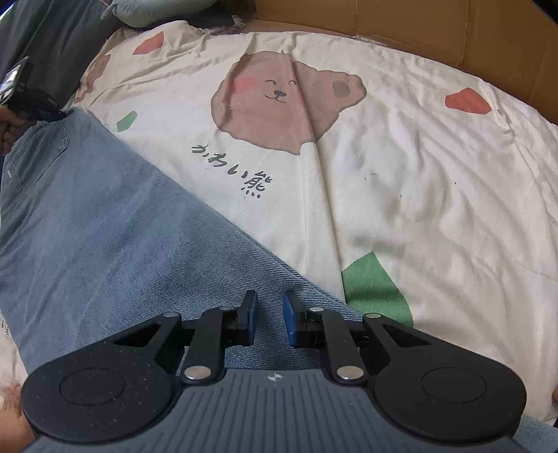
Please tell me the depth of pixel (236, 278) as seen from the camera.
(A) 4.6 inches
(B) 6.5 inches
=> B
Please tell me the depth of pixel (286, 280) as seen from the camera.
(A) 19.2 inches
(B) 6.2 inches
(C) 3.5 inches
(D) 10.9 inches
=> B
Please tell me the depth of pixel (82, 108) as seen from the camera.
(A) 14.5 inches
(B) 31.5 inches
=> A
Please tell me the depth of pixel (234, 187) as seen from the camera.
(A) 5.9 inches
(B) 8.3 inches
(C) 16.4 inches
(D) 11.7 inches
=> B
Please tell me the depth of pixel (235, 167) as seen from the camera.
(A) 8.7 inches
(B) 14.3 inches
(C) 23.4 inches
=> A
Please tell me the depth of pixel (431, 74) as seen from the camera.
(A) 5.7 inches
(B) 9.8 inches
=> B
